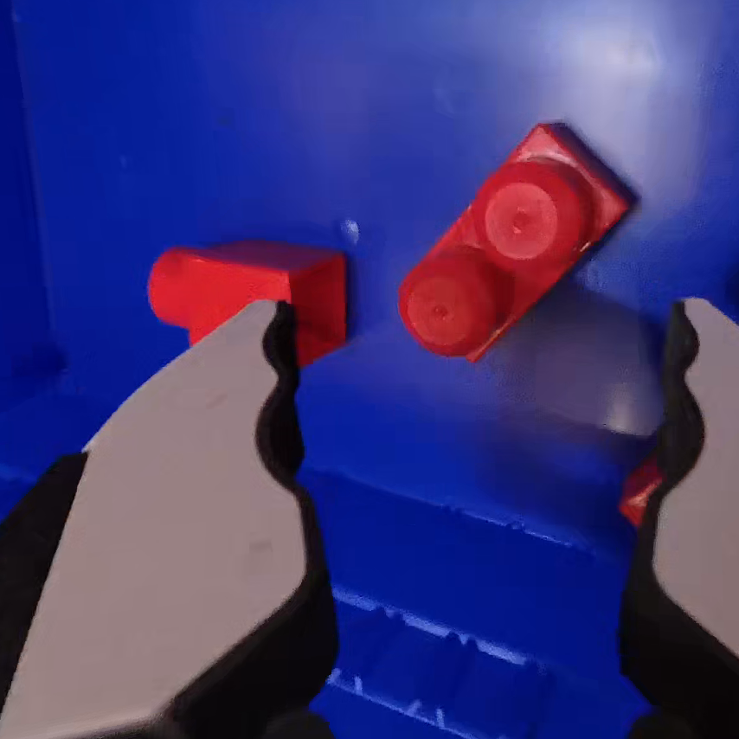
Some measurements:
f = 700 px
<question>Estimate how far the surface at 557,202 lies from the surface at 178,401 in the physical scene.</question>
<answer>3.8 in</answer>
<question>What depth would a depth sensor at the camera report for the surface at 178,401?</question>
<answer>4.0 in</answer>
<question>For my depth test, please say which of the surface at 403,234 and the surface at 324,472 is the farther object.</question>
<answer>the surface at 324,472</answer>
